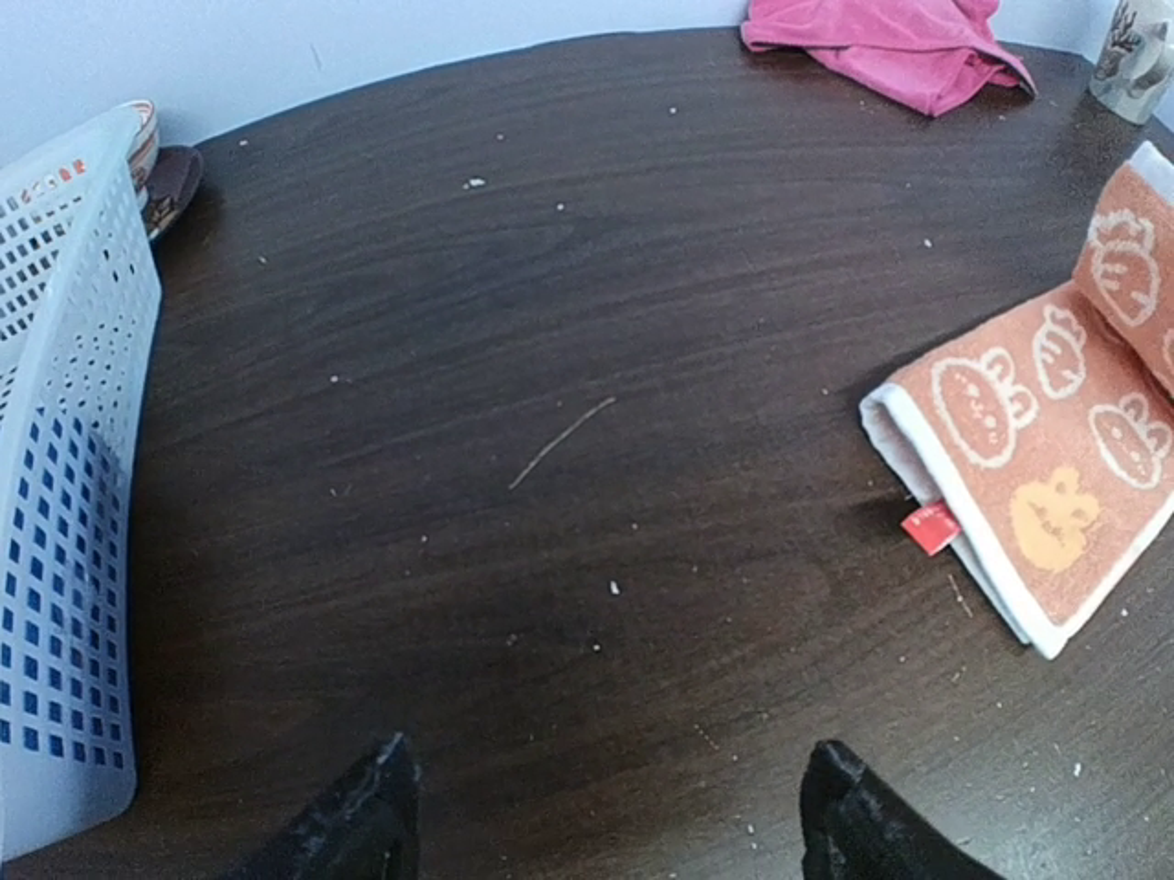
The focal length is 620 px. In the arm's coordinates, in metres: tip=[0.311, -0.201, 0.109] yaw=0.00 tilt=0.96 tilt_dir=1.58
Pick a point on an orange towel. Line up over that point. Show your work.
Orange towel: pixel (1046, 459)
Going straight down, the gripper lands at: (610, 782)
Gap right in the image ~ 0.188 m
Gap up in the image ~ 0.112 m
Image right, in the arm's axes = (cos(yaw), sin(yaw)) = (cos(0.00), sin(0.00)) = (1.000, 0.000)
Image up, in the arm's axes = (-sin(yaw), cos(yaw)) = (0.000, 1.000)
Move = gap right * image right + gap up * image up = 0.188 * (1.000, 0.000) + 0.112 * (0.000, 1.000) = (0.188, 0.112) m
Goal = tip + move = (0.311, -0.201) + (0.188, 0.112) = (0.499, -0.089) m
Distance to move = sqrt(0.188**2 + 0.112**2) = 0.219 m
Lined up to begin with (within 0.02 m)? 0.219 >= 0.02, so no
